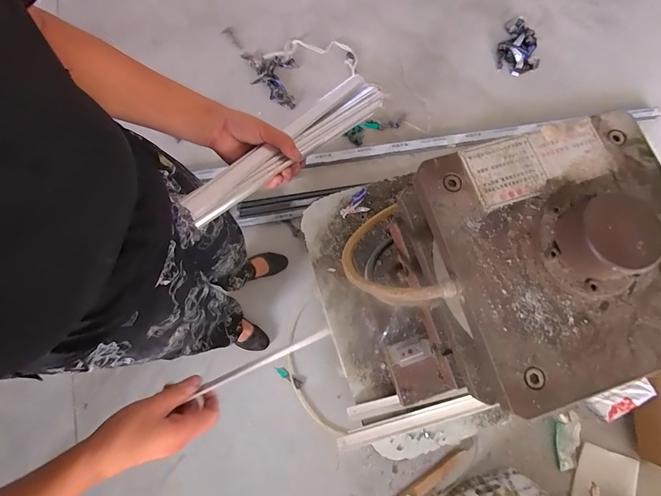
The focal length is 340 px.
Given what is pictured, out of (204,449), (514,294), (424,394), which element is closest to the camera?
(514,294)

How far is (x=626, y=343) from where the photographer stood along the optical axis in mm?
277

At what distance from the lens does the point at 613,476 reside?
4.285 feet

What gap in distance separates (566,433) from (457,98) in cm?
152.8

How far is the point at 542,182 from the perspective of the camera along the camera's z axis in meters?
0.308

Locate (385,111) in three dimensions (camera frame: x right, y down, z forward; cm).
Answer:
(25.3, -63.1, 159.0)

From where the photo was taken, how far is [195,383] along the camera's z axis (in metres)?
0.407

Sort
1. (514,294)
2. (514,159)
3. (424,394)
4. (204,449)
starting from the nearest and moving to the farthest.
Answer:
1. (514,294)
2. (514,159)
3. (424,394)
4. (204,449)

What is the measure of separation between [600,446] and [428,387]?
1357 millimetres

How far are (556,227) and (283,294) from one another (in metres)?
1.259

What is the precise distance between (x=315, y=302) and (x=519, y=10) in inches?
69.69

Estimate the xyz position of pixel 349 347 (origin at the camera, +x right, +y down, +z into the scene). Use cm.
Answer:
(2.9, 15.1, 52.2)

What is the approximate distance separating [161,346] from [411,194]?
495 millimetres

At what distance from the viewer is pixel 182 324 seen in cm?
61.2

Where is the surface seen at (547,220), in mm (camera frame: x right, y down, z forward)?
(181, -23, 288)

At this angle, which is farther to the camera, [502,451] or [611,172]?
[502,451]

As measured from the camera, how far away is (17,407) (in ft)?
4.053

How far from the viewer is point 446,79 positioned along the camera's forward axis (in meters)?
1.723

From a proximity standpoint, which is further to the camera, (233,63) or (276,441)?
(233,63)

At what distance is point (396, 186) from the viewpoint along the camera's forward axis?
23.37 inches

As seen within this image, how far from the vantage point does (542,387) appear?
0.872ft

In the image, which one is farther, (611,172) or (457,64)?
(457,64)

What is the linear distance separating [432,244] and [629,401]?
1.385 m
